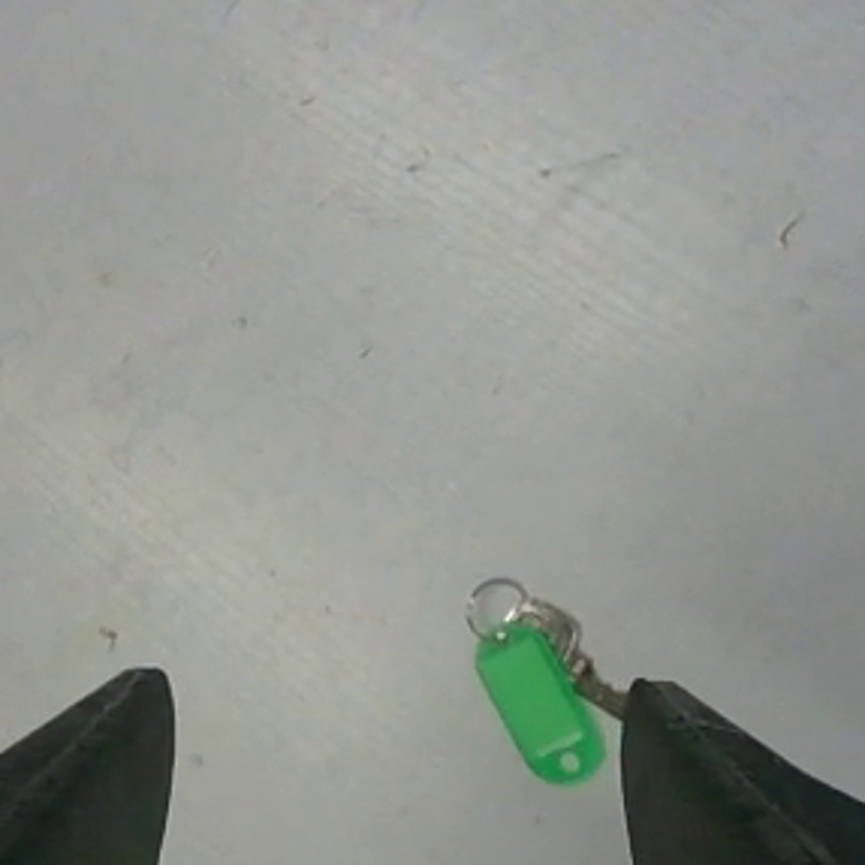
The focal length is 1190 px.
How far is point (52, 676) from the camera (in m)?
0.362
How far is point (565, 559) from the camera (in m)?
0.327
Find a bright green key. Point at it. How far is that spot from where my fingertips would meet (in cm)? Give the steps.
Where the fingertips would meet: pixel (395, 706), depth ≈ 14.9 cm
Bright green key: pixel (522, 673), depth ≈ 32.8 cm
Ahead = object depth - fingertip depth = 32.8 - 14.9 = 17.9 cm
Right of the fingertips ≈ 3.2 cm
Down from the fingertips ≈ 1.4 cm
Distance = sqrt(ahead^2 + right^2 + down^2) = sqrt(17.9^2 + 3.2^2 + 1.4^2) = 18.2 cm
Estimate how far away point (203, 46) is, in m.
0.336
